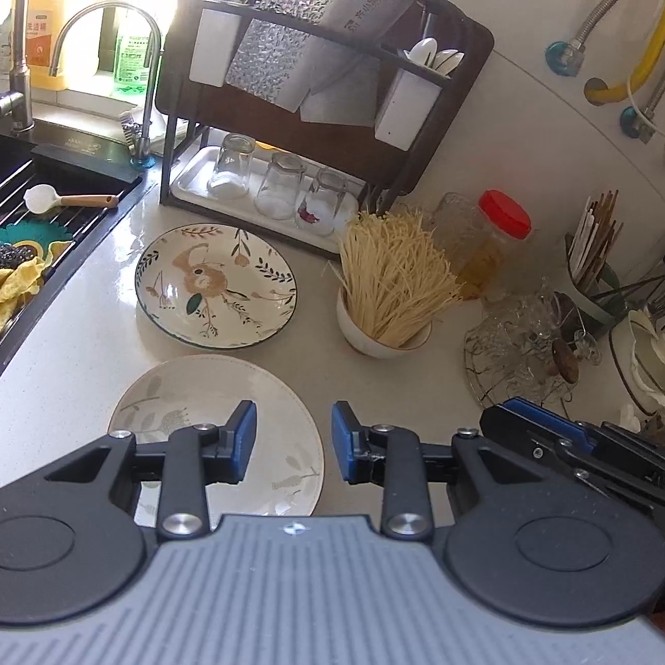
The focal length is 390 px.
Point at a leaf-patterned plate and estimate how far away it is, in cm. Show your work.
Location: (213, 285)
Edge pixels: (135, 286), (296, 286)
Apparent size = 296 - 135 = 161 px
Real size: about 18.6 cm
Depth = focal length * real size / apparent size = 390 * 18.6 / 161 = 45.1 cm
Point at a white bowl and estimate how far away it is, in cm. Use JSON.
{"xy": [354, 335], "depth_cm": 40.7}
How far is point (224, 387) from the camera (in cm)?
35.4
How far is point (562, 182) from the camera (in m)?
0.483
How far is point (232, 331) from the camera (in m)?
0.417
